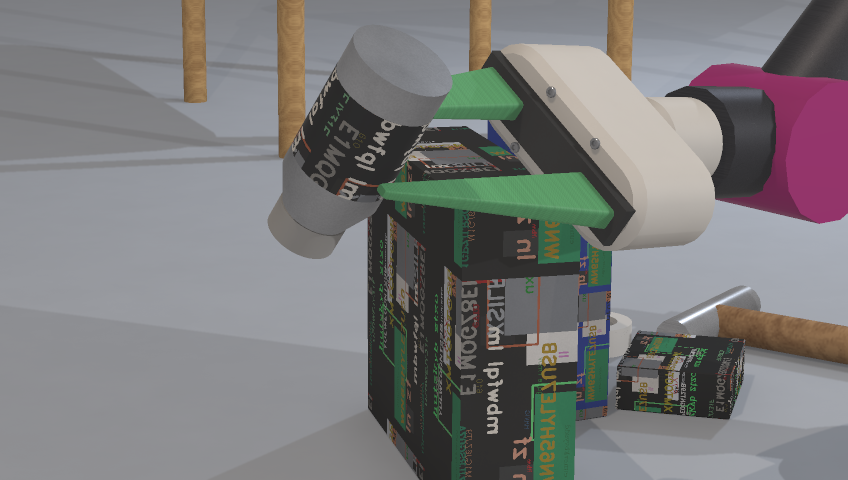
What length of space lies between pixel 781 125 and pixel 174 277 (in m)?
0.668

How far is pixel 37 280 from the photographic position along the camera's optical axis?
1.428 metres

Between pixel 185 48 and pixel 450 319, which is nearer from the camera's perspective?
pixel 450 319

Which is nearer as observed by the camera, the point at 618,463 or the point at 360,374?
the point at 618,463

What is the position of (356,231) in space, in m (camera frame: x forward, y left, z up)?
(1.595, 0.058, 0.007)

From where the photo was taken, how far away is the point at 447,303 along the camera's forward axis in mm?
938

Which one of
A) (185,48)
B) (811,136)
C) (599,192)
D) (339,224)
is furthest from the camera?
(185,48)

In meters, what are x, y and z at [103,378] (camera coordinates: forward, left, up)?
(1.190, 0.206, -0.089)

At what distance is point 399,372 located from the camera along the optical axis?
1047mm

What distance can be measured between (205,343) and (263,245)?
0.933 feet

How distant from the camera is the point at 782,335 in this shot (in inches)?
48.77

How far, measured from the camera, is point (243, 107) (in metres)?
2.221

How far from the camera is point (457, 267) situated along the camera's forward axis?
0.916m

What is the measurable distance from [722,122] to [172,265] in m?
0.699

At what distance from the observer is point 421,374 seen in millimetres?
998

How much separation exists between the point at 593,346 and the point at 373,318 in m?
0.133

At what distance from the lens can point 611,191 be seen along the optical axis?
31.06 inches
